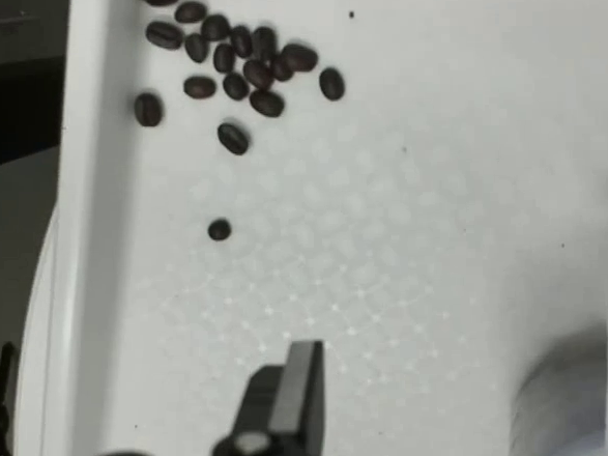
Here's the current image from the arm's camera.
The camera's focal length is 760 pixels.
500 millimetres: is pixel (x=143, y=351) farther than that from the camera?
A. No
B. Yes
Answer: A. No
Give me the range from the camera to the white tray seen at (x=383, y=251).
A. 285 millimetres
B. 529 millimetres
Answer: A. 285 millimetres
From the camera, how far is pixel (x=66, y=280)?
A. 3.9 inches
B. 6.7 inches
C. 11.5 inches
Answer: C. 11.5 inches
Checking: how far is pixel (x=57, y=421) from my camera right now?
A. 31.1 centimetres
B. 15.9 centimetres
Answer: A. 31.1 centimetres
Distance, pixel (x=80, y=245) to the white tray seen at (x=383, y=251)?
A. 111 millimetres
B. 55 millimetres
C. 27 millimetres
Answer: A. 111 millimetres
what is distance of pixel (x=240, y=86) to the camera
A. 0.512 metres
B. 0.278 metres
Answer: B. 0.278 metres
